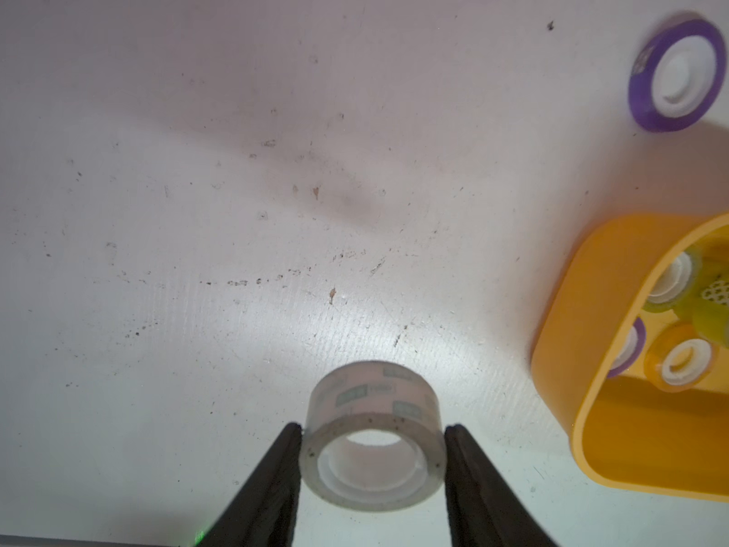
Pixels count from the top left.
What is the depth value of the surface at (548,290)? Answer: 8.5 inches
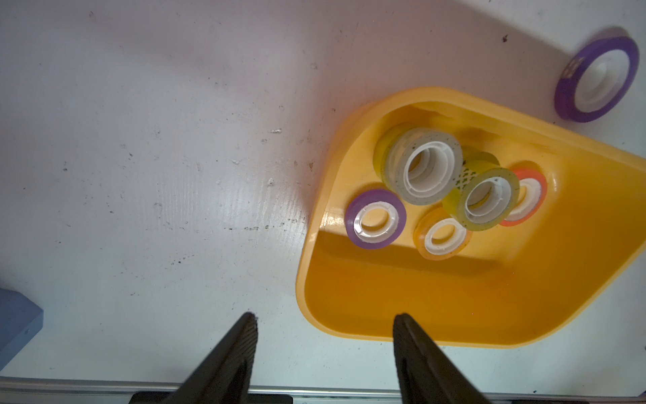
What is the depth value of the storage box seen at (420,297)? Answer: 8.6 inches
